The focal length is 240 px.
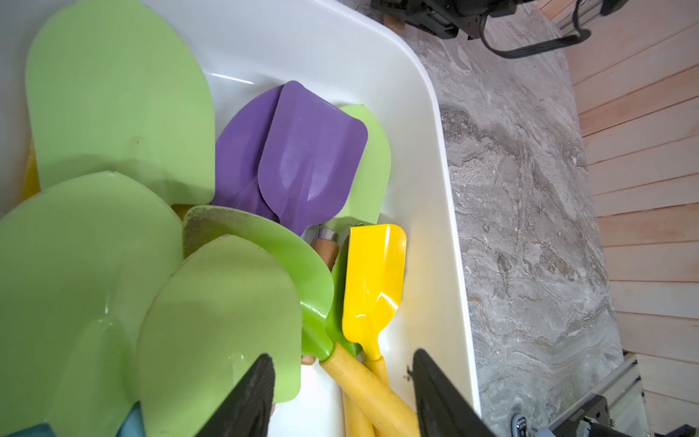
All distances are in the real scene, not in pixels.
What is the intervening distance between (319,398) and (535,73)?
614 mm

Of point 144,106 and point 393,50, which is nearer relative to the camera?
point 144,106

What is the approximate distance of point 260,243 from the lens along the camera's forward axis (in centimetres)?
13.4

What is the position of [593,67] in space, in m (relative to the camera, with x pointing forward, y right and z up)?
(0.564, 0.577, 0.338)

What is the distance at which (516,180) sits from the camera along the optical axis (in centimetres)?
37.6

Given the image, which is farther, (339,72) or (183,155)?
(339,72)

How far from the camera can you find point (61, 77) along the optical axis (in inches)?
4.11

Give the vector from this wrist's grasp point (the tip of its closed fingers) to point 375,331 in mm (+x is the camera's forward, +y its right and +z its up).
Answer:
(105, 26, -33)

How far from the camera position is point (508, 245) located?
0.34 m

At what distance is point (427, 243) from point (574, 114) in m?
0.61

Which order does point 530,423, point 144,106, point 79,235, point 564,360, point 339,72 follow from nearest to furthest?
point 79,235
point 144,106
point 339,72
point 530,423
point 564,360

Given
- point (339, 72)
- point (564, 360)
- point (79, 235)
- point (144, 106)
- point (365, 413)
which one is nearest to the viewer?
point (79, 235)

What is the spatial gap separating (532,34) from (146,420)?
0.73m

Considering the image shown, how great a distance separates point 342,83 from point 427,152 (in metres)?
0.09

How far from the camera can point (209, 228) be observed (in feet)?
0.39

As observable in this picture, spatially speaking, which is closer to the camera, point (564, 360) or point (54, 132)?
point (54, 132)

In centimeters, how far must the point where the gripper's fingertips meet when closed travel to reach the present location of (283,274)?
4.6

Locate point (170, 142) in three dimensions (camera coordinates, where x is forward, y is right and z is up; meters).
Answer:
(0.129, -0.091, 0.040)

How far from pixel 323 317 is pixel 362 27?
18.1 cm

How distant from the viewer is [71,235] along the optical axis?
9.9 centimetres

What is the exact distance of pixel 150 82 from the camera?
12.2 cm

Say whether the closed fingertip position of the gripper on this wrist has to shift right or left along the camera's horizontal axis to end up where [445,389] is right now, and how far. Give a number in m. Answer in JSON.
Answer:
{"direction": "right", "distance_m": 0.030}

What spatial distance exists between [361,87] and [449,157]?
0.15 metres

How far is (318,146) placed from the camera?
178mm

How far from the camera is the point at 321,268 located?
0.510 ft

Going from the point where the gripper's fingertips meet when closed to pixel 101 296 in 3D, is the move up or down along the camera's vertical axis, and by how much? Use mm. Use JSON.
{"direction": "up", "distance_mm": 22}

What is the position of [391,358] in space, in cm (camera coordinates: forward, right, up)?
(21.3, 4.2, -11.0)
